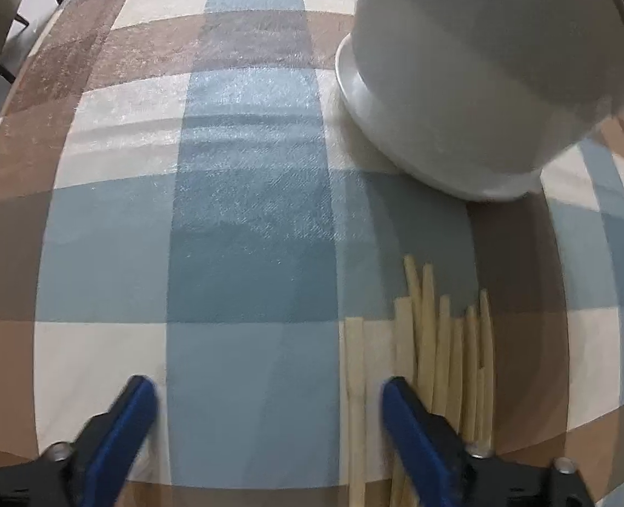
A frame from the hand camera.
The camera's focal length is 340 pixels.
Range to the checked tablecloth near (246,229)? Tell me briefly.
Close to 15.0 cm.

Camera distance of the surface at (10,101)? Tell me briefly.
About 15.5 cm from the camera.

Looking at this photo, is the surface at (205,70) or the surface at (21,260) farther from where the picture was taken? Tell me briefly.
The surface at (205,70) is further away.

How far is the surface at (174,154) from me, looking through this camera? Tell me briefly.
About 15.7 cm.

